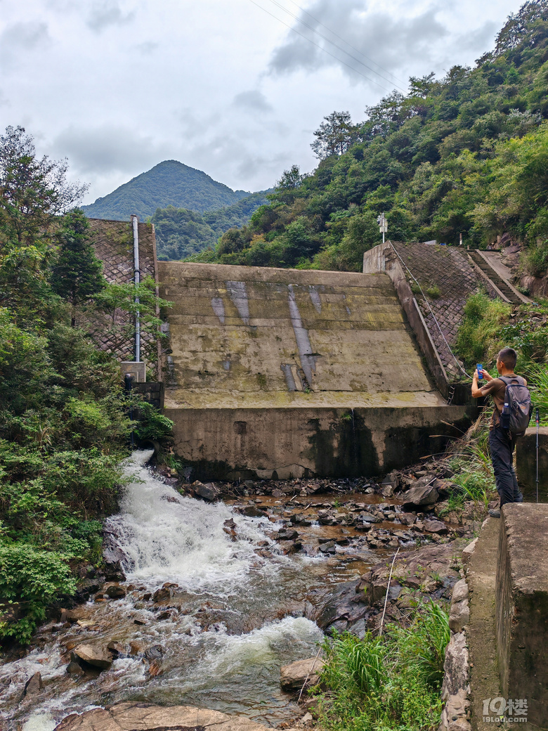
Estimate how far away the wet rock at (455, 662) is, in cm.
243.2
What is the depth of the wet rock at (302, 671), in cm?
357.4
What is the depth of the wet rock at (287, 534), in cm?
696.1
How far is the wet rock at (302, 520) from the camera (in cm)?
778.5
